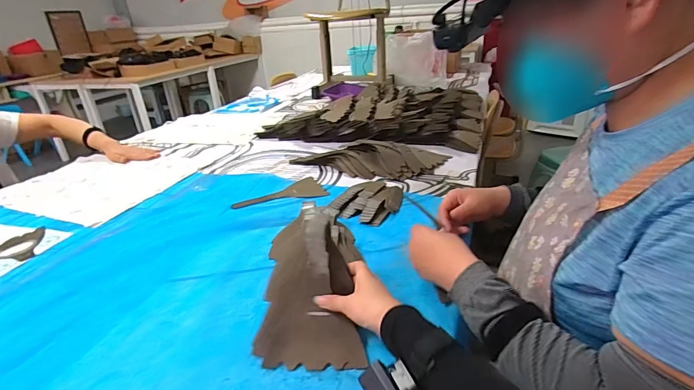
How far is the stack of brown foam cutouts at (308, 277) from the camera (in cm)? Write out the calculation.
Edge pixels: (312, 206), (312, 371)
Physical span ≈ 22.4 cm
Span in pixels = 371 − 206 = 165 px
Focal length ≈ 380 px
Distance from the camera = focal length × physical span / span in pixels = 380 × 22.4 / 165 = 51.6 cm
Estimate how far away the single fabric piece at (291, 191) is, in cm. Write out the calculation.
Edge pixels: (231, 205), (328, 192)
Physical span ≈ 22.9 cm
Span in pixels = √((328 − 231)² + (205 − 192)²) = 98 px
Distance from the camera = focal length × physical span / span in pixels = 380 × 22.9 / 98 = 88.8 cm
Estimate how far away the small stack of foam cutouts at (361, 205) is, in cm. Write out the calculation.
Edge pixels: (338, 196), (398, 209)
Physical span ≈ 13.4 cm
Span in pixels = √((398 − 338)² + (209 − 196)²) = 61 px
Distance from the camera = focal length × physical span / span in pixels = 380 × 13.4 / 61 = 83.5 cm
